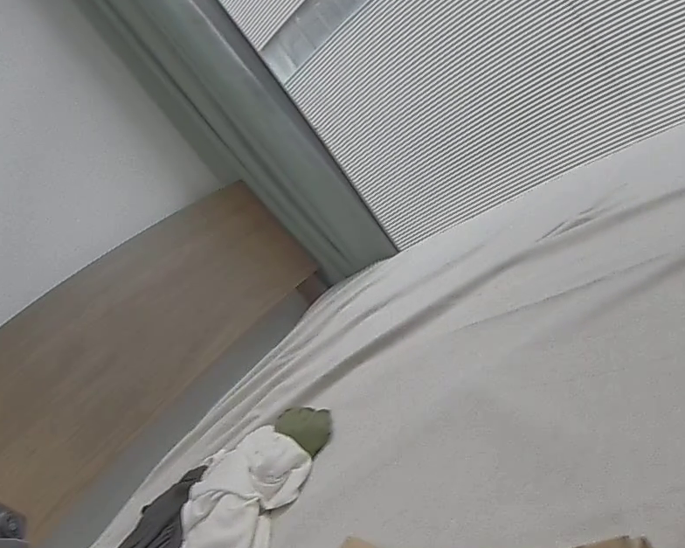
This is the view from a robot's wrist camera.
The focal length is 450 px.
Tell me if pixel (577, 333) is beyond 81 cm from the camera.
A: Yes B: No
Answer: B: No
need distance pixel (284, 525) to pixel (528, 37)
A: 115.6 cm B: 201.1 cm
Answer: A: 115.6 cm
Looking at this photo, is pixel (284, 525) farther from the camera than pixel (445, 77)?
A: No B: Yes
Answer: A: No
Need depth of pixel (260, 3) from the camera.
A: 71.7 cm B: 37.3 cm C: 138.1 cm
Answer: C: 138.1 cm
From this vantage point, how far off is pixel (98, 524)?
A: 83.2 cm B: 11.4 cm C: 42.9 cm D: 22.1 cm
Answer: A: 83.2 cm
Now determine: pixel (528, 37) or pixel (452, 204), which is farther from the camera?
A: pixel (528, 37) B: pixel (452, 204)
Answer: B: pixel (452, 204)
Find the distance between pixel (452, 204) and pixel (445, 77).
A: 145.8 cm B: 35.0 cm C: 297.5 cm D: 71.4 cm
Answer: B: 35.0 cm
